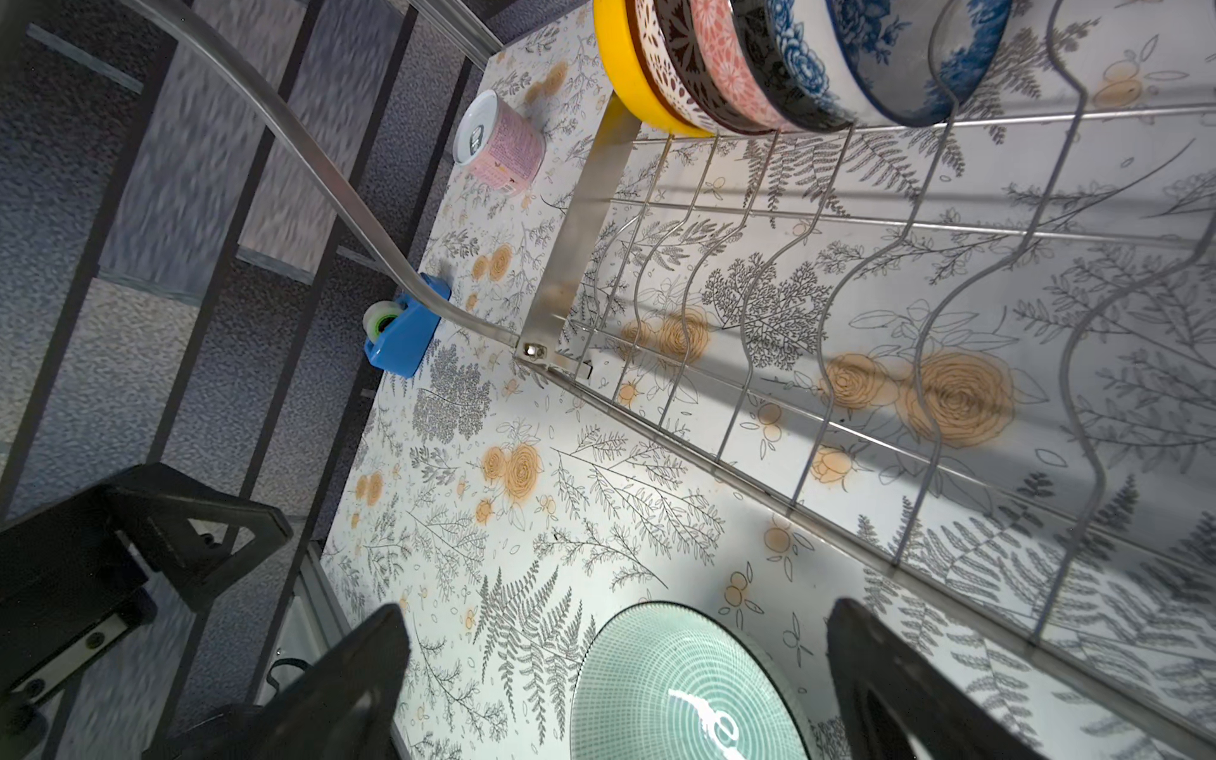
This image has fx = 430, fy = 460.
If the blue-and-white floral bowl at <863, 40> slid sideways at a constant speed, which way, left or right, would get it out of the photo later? left
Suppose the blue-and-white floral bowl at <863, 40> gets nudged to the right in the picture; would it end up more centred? no
